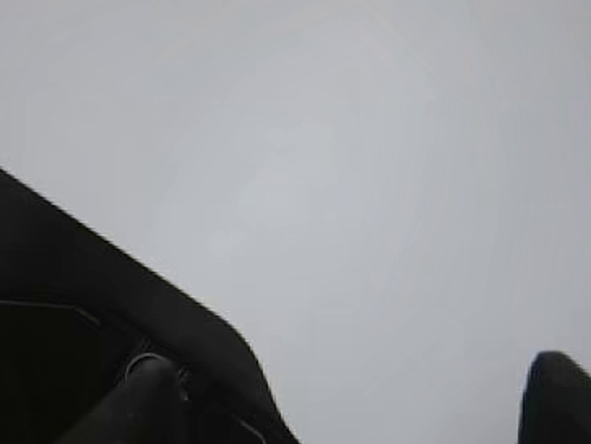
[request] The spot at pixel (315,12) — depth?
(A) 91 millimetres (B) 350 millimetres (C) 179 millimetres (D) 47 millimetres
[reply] (B) 350 millimetres
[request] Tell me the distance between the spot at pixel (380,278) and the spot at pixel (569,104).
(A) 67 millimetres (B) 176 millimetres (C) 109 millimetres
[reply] (C) 109 millimetres
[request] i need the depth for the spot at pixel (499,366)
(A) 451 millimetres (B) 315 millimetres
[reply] (B) 315 millimetres
